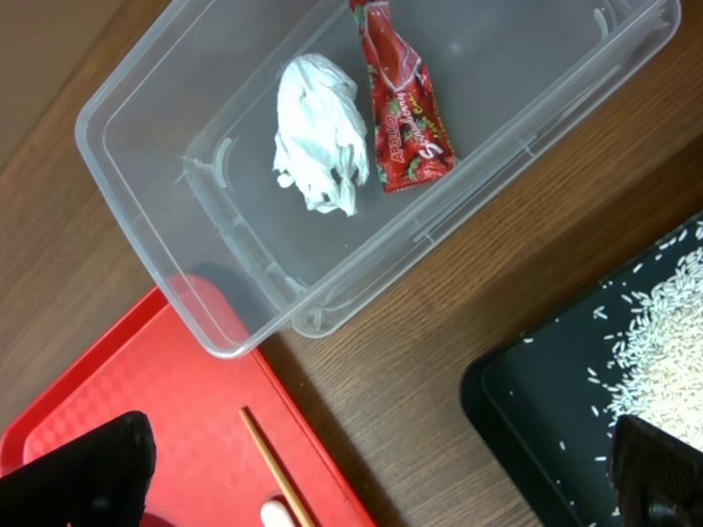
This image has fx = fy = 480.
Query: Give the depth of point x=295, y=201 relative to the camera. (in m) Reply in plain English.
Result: Seen from the camera, point x=295, y=201 lies at a depth of 0.357 m.
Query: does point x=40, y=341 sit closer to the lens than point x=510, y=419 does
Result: no
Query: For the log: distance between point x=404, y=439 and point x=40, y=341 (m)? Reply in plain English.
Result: Taking depth into account, point x=404, y=439 and point x=40, y=341 are 0.352 m apart.
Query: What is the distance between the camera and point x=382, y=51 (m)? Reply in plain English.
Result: From where the picture was taken, point x=382, y=51 is about 0.317 m away.
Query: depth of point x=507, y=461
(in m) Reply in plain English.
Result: From where the picture was taken, point x=507, y=461 is about 0.291 m away.
